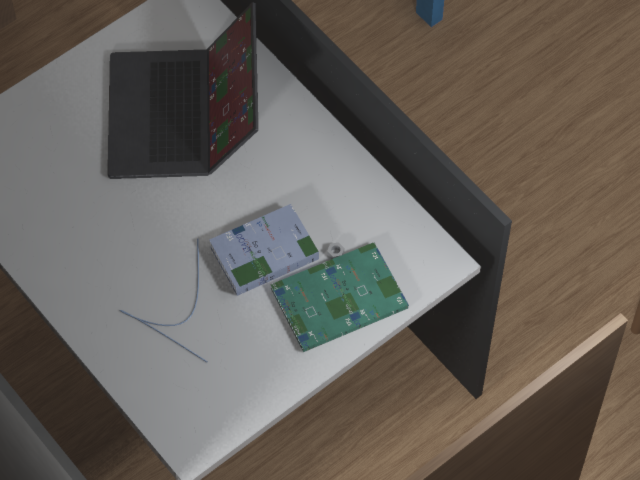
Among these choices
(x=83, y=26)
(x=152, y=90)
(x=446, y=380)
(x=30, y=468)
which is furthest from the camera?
(x=83, y=26)

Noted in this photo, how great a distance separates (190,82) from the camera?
4.246 metres

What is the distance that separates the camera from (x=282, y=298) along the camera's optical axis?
3.974m

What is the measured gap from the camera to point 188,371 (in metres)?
3.911

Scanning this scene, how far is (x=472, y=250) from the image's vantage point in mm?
4140

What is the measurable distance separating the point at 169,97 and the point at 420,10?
119.6 cm

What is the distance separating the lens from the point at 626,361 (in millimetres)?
4719

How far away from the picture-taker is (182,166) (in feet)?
13.581

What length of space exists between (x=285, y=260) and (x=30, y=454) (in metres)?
0.674

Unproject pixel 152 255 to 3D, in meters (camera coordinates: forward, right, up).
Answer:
(4.045, -0.356, -0.033)

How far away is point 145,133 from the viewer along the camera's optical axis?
4.182 meters

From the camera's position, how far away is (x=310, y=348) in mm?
3931

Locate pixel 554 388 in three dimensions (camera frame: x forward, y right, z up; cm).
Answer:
(361.8, 44.6, -28.2)

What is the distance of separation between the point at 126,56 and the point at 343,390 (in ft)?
3.307

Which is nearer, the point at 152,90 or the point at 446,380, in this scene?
the point at 152,90

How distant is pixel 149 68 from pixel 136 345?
68.6cm

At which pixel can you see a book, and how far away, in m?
[264,249], 4.015 m

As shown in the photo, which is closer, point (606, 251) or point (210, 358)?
point (210, 358)
